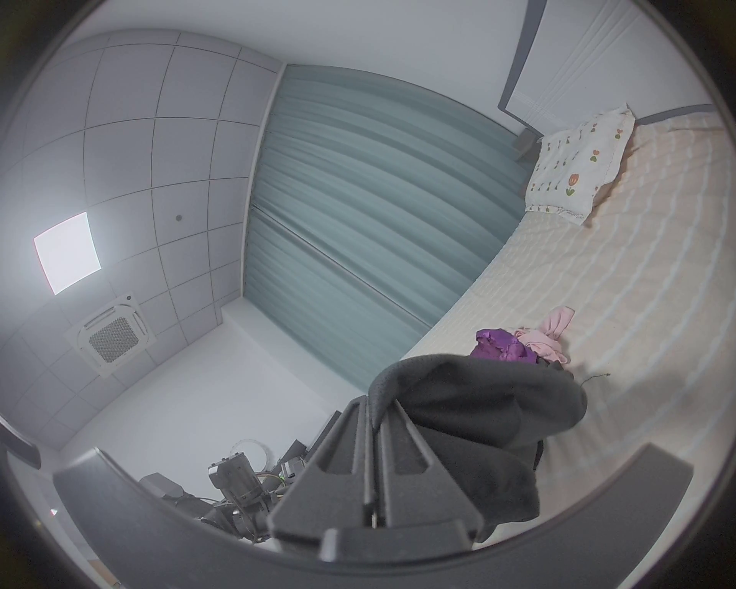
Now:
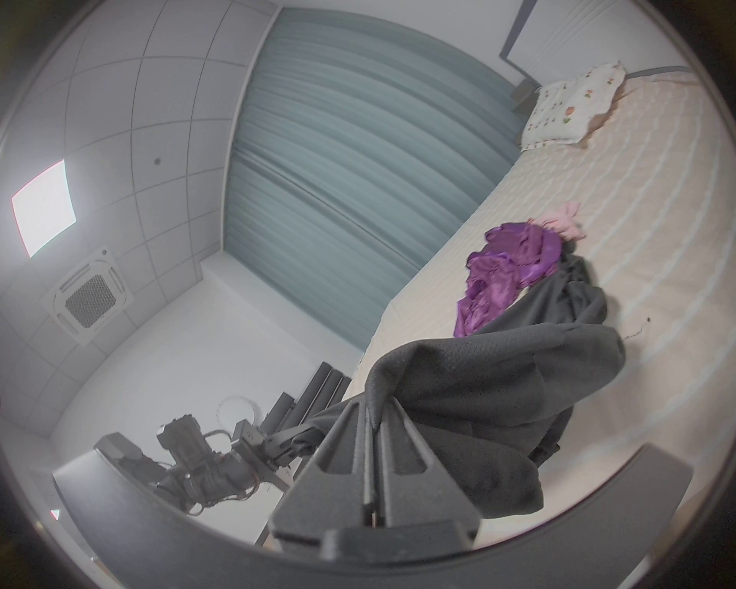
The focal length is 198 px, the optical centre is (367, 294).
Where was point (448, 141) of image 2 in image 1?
[452, 201]
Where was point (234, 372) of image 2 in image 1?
[248, 416]
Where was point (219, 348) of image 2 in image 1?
[235, 391]
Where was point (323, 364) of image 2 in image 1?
[336, 412]
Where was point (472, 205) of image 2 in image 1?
[479, 264]
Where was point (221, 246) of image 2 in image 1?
[241, 293]
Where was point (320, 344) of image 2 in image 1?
[334, 393]
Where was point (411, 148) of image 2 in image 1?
[415, 210]
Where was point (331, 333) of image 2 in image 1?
[345, 381]
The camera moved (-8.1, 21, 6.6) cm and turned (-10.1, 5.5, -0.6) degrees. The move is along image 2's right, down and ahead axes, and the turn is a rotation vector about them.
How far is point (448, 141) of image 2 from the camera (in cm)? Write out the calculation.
Same point in image 1: (452, 201)
Lens distortion: too large to triangulate
Depth ~ 117.7 cm
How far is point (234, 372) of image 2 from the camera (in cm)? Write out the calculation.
Same point in image 1: (248, 416)
Lens distortion: too large to triangulate
Depth ~ 221.6 cm
